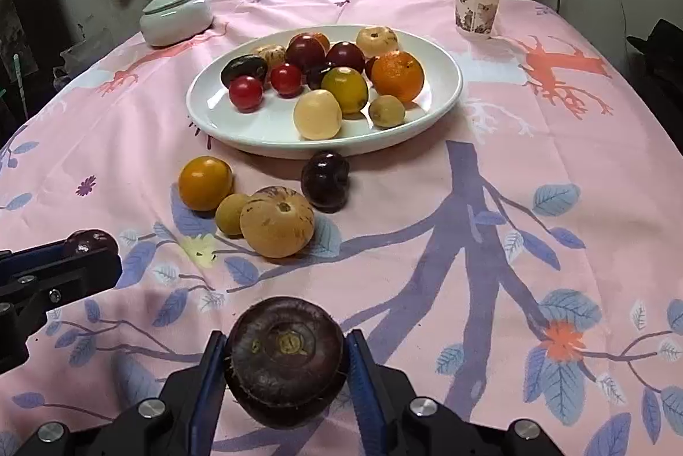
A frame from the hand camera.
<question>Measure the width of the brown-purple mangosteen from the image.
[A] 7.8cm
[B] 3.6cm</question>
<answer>B</answer>
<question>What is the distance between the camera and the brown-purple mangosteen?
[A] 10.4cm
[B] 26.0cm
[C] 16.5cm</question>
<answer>A</answer>
